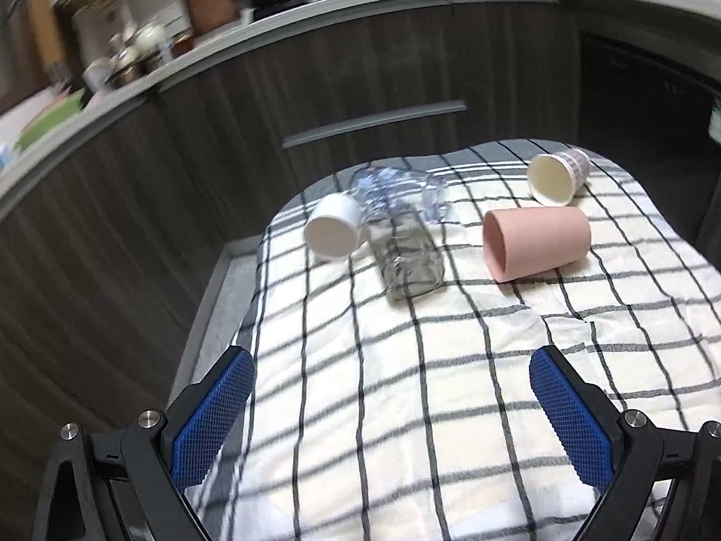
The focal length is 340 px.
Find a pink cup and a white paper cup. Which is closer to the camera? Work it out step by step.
Pink cup: pixel (524, 241), depth ≈ 30.6 cm
White paper cup: pixel (333, 229), depth ≈ 39.3 cm
Comparison: 30.6 < 39.3
Closer: pink cup
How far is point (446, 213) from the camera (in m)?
0.46
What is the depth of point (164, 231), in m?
0.88
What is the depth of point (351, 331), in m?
0.34
